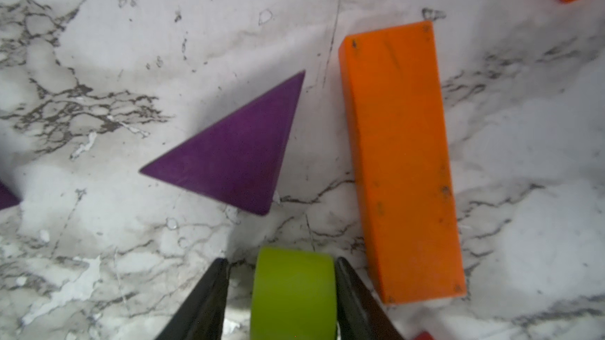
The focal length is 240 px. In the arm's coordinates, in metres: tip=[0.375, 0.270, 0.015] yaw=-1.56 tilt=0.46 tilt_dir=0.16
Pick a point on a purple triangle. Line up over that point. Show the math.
Purple triangle: pixel (236, 152)
Going straight down, the gripper lands at: (282, 276)
Offset right in the picture ≈ -0.011 m
Offset up in the picture ≈ 0.048 m
Picture right, in the arm's axes = (cos(yaw), sin(yaw)) = (cos(-1.56), sin(-1.56)) = (0.011, -1.000)
Picture up, in the arm's axes = (-sin(yaw), cos(yaw)) = (1.000, 0.011)
Move = offset right * picture right + offset up * picture up = -0.011 * (0.011, -1.000) + 0.048 * (1.000, 0.011) = (0.048, 0.012) m
Goal = tip + move = (0.375, 0.270) + (0.048, 0.012) = (0.423, 0.282) m
Distance to move = sqrt(0.048^2 + 0.012^2) = 0.049 m
Lined up before the move (within 0.02 m)? 0.049 >= 0.02, so no
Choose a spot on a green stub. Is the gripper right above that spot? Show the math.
Green stub: pixel (294, 301)
Going straight down, the gripper lands at: (282, 276)
Offset right in the picture ≈ 0.005 m
Offset up in the picture ≈ 0.002 m
Picture right, in the arm's axes = (cos(yaw), sin(yaw)) = (cos(-1.56), sin(-1.56)) = (0.011, -1.000)
Picture up, in the arm's axes = (-sin(yaw), cos(yaw)) = (1.000, 0.011)
Move = offset right * picture right + offset up * picture up = 0.005 * (0.011, -1.000) + 0.002 * (1.000, 0.011) = (0.002, -0.005) m
Goal = tip + move = (0.375, 0.270) + (0.002, -0.005) = (0.377, 0.265) m
Distance to move = sqrt(0.002^2 + (-0.005)^2) = 0.005 m
Lined up (within 0.02 m)? 0.005 < 0.02, so yes
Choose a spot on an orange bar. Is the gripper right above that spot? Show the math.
Orange bar: pixel (403, 163)
Going straight down, the gripper lands at: (282, 276)
Offset right in the picture ≈ 0.040 m
Offset up in the picture ≈ 0.045 m
Picture right, in the arm's axes = (cos(yaw), sin(yaw)) = (cos(-1.56), sin(-1.56)) = (0.011, -1.000)
Picture up, in the arm's axes = (-sin(yaw), cos(yaw)) = (1.000, 0.011)
Move = offset right * picture right + offset up * picture up = 0.040 * (0.011, -1.000) + 0.045 * (1.000, 0.011) = (0.045, -0.040) m
Goal = tip + move = (0.375, 0.270) + (0.045, -0.040) = (0.420, 0.230) m
Distance to move = sqrt(0.045^2 + (-0.040)^2) = 0.060 m
Lined up (within 0.02 m)? 0.060 >= 0.02, so no
